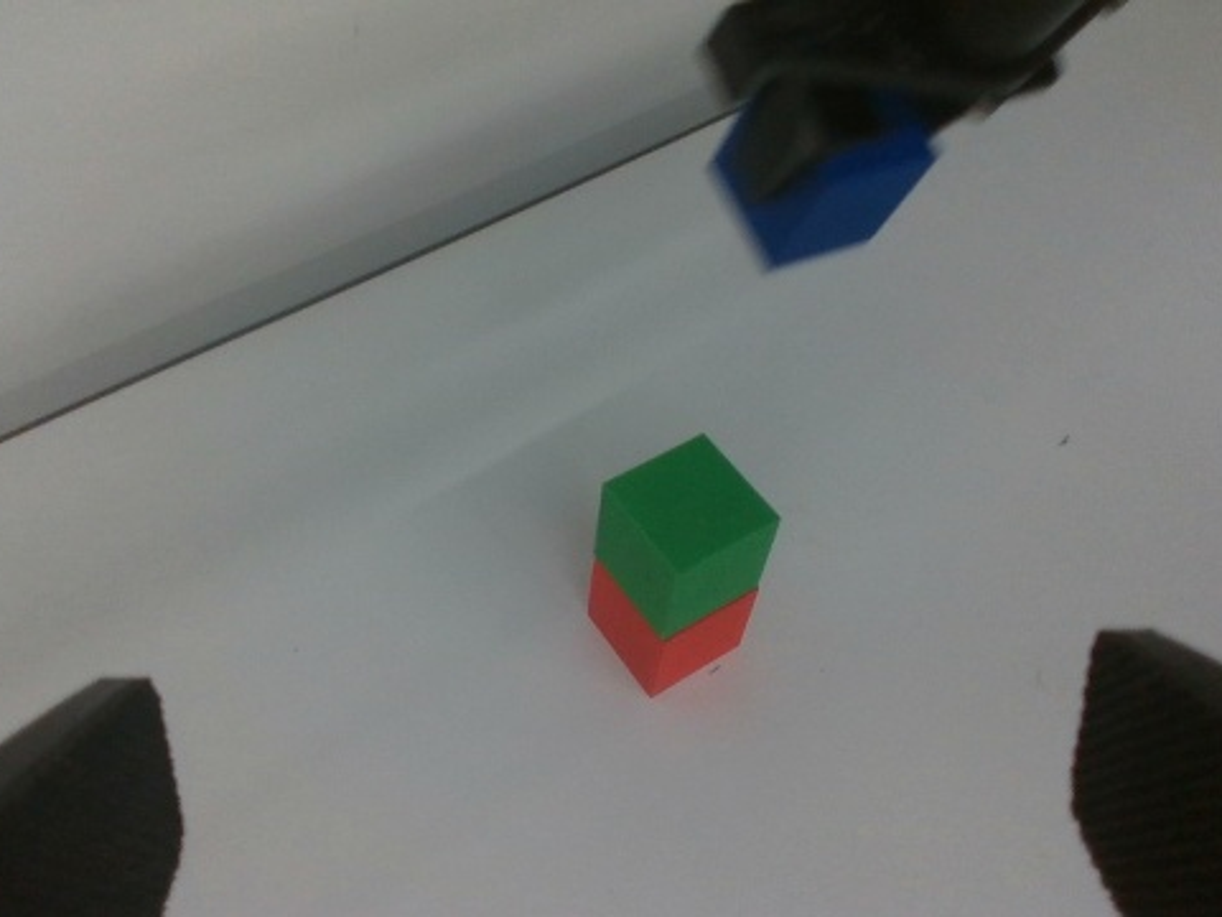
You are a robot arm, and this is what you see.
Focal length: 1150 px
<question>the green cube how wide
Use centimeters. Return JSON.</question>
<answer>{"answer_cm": 6.7}</answer>
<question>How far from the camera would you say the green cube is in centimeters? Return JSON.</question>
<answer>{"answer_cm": 42.8}</answer>
